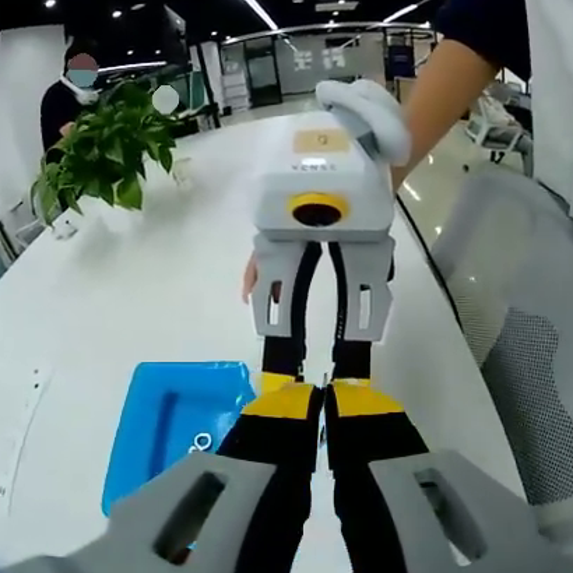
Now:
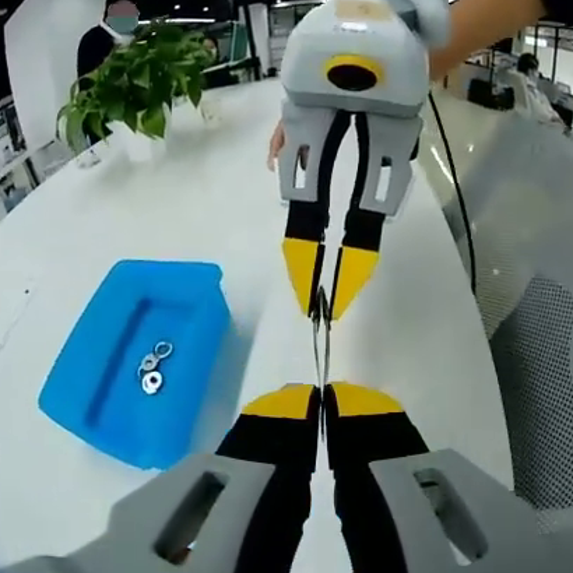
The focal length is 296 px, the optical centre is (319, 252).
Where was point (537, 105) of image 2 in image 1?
[492, 113]
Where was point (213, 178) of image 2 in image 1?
[193, 248]
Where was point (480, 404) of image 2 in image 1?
[469, 441]
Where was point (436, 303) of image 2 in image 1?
[420, 356]
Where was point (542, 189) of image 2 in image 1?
[510, 225]
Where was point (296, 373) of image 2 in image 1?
hidden
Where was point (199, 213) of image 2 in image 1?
[186, 289]
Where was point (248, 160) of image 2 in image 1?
[224, 225]
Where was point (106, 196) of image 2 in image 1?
[92, 272]
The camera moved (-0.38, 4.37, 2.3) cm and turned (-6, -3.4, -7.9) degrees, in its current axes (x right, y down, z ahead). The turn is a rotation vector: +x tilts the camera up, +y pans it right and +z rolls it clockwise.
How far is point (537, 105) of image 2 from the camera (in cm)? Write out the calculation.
Same point in image 1: (492, 113)
Lens distortion: too large to triangulate
Depth ≈ 160.1 cm
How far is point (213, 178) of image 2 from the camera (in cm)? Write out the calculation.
Same point in image 1: (193, 248)
Lens distortion: too large to triangulate
Depth ≈ 50.2 cm
